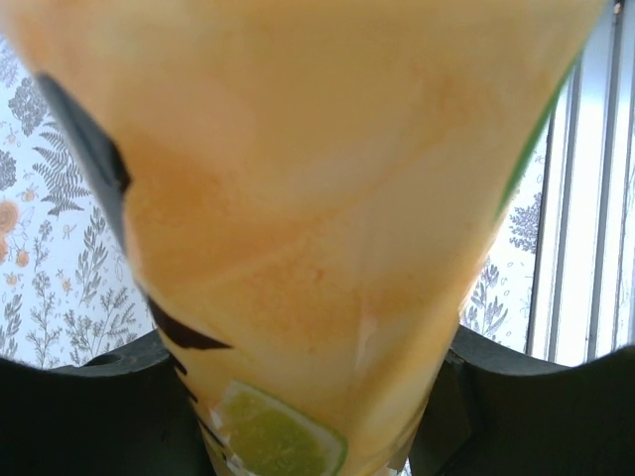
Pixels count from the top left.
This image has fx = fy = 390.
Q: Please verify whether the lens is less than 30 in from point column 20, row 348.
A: Yes
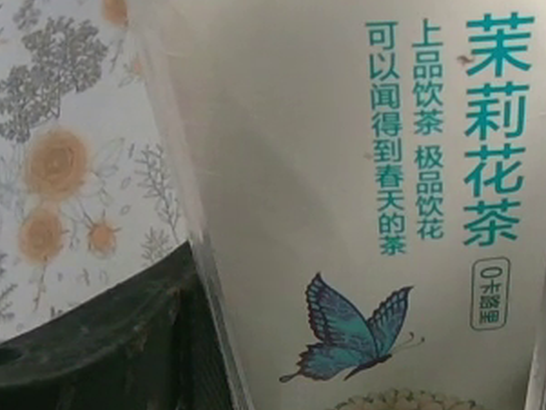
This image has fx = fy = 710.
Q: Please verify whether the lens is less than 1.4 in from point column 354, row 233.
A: No
